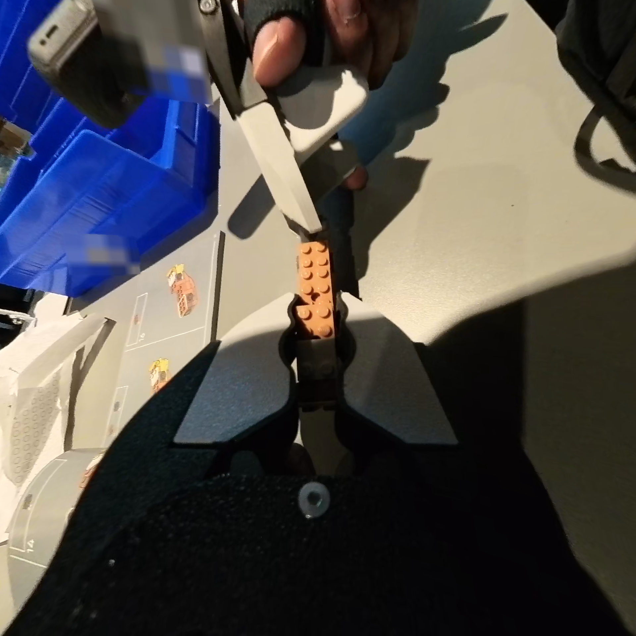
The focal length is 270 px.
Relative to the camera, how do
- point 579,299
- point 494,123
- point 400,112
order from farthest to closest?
point 400,112 > point 494,123 > point 579,299

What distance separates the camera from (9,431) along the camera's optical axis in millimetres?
253

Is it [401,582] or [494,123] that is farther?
[494,123]

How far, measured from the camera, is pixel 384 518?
4.7cm

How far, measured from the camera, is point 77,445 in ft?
0.864

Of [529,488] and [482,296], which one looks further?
[482,296]

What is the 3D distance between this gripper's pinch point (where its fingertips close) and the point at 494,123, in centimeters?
13.9

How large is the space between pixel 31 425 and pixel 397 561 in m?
0.385

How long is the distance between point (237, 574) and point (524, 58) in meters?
0.252

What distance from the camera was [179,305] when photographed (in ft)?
0.798

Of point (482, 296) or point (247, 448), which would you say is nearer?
point (247, 448)

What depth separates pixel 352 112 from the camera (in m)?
0.121

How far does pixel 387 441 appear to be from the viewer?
2.50 inches

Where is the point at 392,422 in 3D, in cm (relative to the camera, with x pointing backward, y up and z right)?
(-6.7, -2.6, 1.9)

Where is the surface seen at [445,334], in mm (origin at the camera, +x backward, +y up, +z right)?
(-128, -8, 61)

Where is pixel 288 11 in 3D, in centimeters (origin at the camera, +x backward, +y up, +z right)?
(-10.5, 12.0, -1.2)

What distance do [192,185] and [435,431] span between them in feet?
0.926

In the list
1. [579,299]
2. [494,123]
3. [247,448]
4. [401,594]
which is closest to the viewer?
[401,594]

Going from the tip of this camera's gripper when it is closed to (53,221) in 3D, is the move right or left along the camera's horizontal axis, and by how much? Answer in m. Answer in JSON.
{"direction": "left", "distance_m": 0.250}

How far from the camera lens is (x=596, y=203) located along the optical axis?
0.114 meters

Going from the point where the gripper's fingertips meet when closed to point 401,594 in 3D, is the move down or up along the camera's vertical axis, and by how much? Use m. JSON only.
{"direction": "down", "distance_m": 0.051}

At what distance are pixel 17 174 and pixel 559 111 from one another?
1.968ft

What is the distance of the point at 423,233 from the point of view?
5.89 inches

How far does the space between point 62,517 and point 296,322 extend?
0.639ft

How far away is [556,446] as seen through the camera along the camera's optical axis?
98mm

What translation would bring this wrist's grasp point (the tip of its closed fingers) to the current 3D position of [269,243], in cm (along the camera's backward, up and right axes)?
(-7.0, 4.9, -3.8)

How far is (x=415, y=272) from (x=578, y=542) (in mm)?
119
